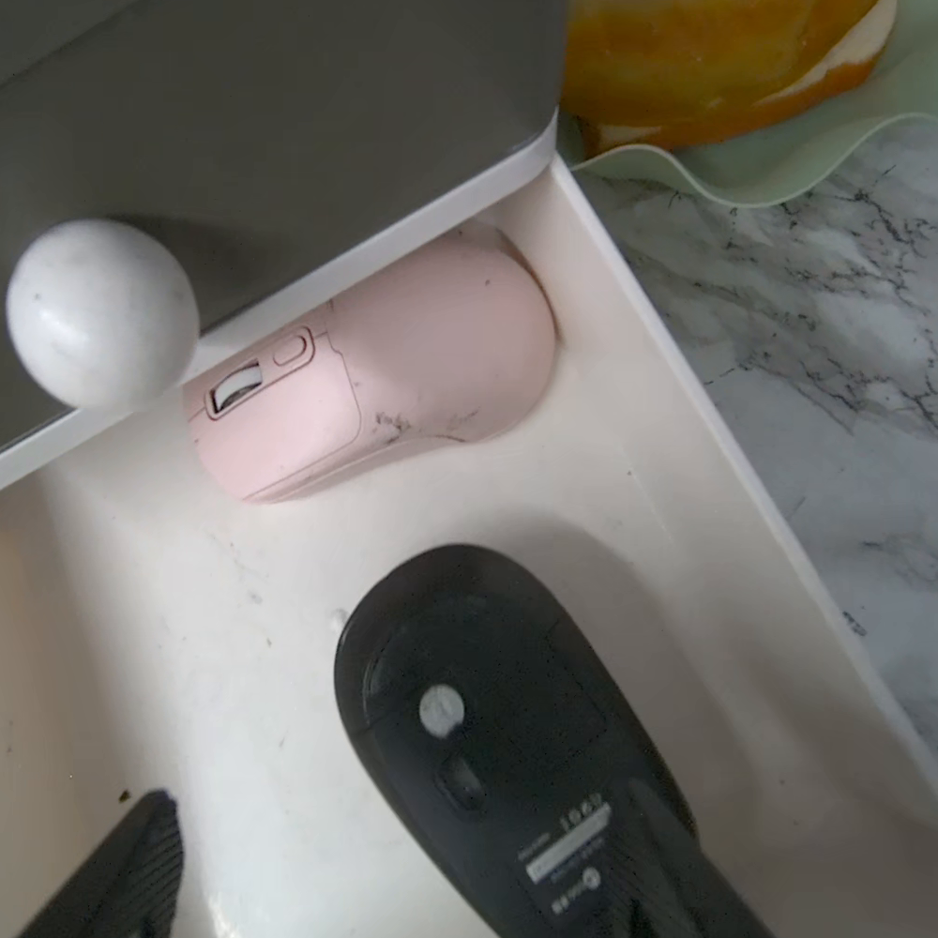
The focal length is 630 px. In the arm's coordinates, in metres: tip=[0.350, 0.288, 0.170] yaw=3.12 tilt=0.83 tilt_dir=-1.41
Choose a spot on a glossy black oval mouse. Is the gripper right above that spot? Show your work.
Glossy black oval mouse: at (493, 731)
Spot straight below the gripper: (426, 802)
Error right in the image ≈ 0.016 m
Error up in the image ≈ 0.013 m
Image right, in the arm's axes = (cos(yaw), sin(yaw)) = (cos(3.12), sin(3.12)) = (-1.000, 0.022)
Image up, in the arm's axes = (-sin(yaw), cos(yaw)) = (-0.022, -1.000)
Move = error right × image right + error up × image up = 0.016 × (-1.000, 0.022) + 0.013 × (-0.022, -1.000) = (-0.016, -0.013) m
Target = tip + move = (0.350, 0.288) + (-0.016, -0.013) = (0.334, 0.275) m
Distance to move = √((-0.016)² + (-0.013)²) = 0.021 m
Lined up (within 0.02 m)? 0.021 ≥ 0.02, so no
